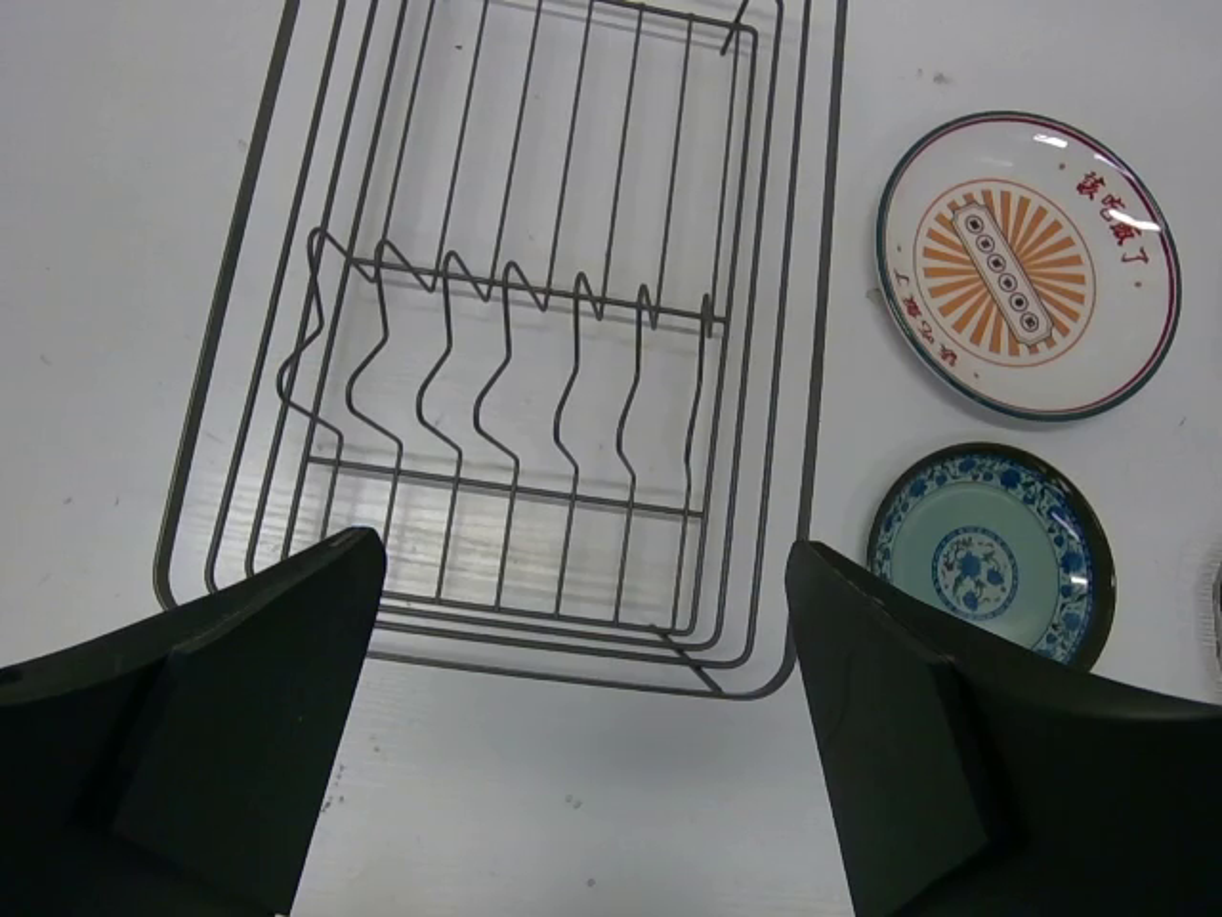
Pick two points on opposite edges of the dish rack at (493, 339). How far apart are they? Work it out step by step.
Actual span: about 31.7 cm
Edge pixels: (217, 295), (783, 353)
Apparent span = sqrt((783 - 217)^2 + (353 - 295)^2) = 569 px
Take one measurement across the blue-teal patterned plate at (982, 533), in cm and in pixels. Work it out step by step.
Actual span: about 14.3 cm
Edge pixels: (892, 489), (1113, 589)
Apparent span = sqrt((1113 - 892)^2 + (589 - 489)^2) = 243 px
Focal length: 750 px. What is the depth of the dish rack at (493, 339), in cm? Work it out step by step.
Distance = focal length * actual span / apparent span = 750 * 31.7 / 569 = 41.8 cm
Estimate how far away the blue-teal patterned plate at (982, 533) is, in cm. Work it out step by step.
Distance = focal length * actual span / apparent span = 750 * 14.3 / 243 = 44.1 cm
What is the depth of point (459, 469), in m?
0.402
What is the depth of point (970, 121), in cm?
46.9
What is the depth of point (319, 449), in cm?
39.7
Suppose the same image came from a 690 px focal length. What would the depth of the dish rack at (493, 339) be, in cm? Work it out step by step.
Distance = focal length * actual span / apparent span = 690 * 31.7 / 569 = 38.4 cm
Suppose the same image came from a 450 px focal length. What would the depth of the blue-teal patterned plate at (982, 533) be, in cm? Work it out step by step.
Distance = focal length * actual span / apparent span = 450 * 14.3 / 243 = 26.5 cm
